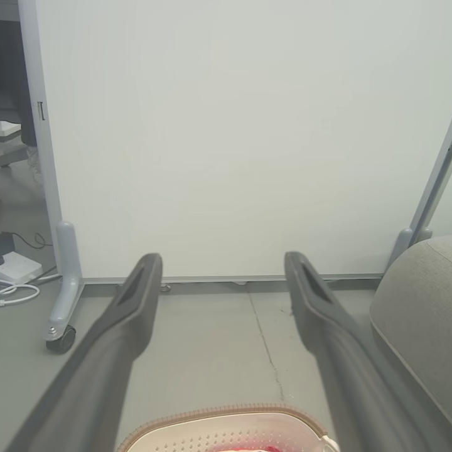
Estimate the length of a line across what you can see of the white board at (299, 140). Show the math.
Physical size ≈ 91.7 cm
Opposite edges: (51, 140), (442, 140)
Size in the image = 442 - 51 = 391 px
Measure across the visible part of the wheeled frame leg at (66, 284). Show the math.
Physical size ≈ 26.7 cm
Opposite edges: (58, 352), (73, 227)
Size in the image = √((73 - 58)² + (352 - 227)²) = 126 px
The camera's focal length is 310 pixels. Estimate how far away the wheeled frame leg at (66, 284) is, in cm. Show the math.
Depth = focal length × physical size / size in the image = 310 × 26.7 / 126 = 65.7 cm
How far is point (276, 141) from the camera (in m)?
0.699
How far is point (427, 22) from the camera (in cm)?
63.8
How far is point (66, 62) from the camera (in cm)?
55.1
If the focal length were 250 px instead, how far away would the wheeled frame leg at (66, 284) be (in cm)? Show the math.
Depth = focal length × physical size / size in the image = 250 × 26.7 / 126 = 53.0 cm
